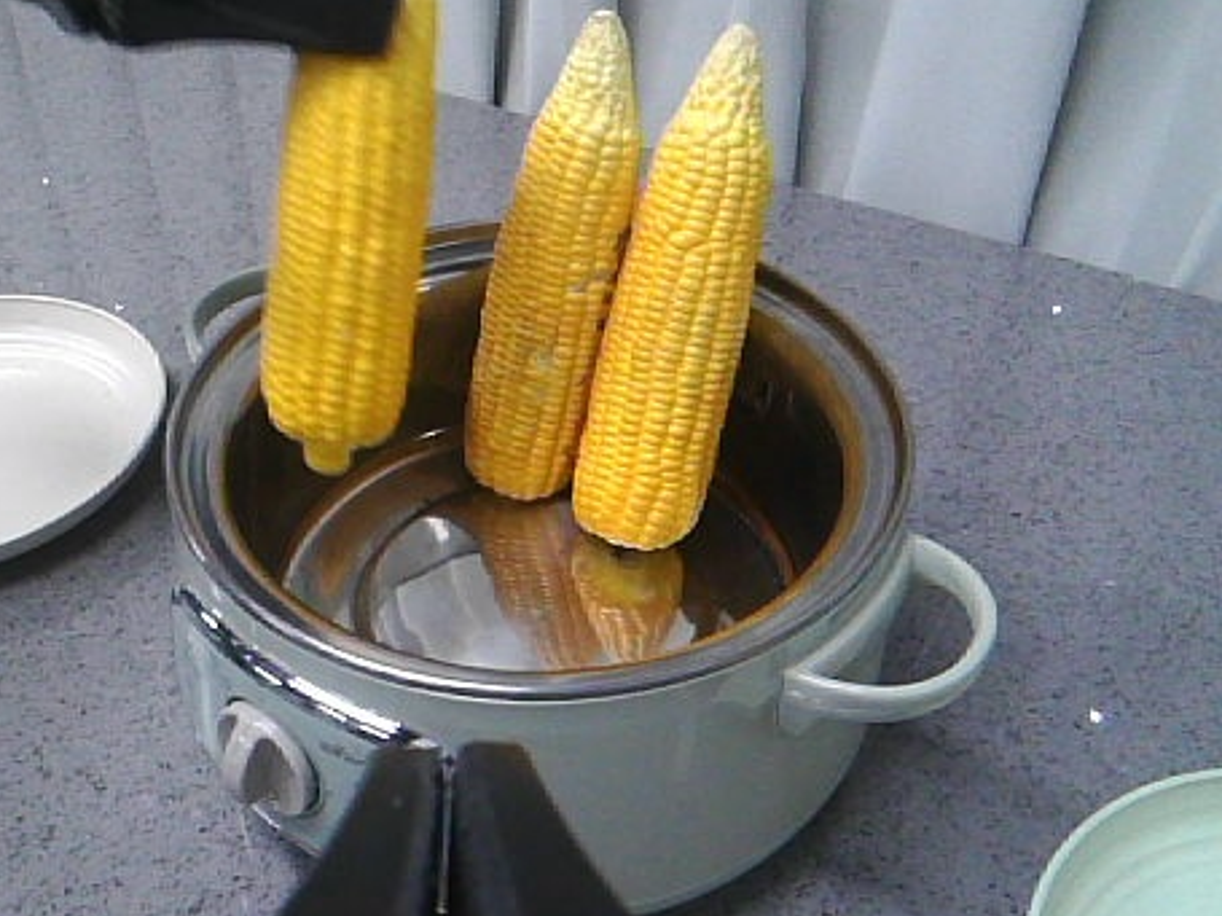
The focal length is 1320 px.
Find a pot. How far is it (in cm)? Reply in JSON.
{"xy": [686, 689], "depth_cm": 34.9}
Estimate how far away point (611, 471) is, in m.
0.469
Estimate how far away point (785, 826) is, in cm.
41.8
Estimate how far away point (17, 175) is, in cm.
83.5
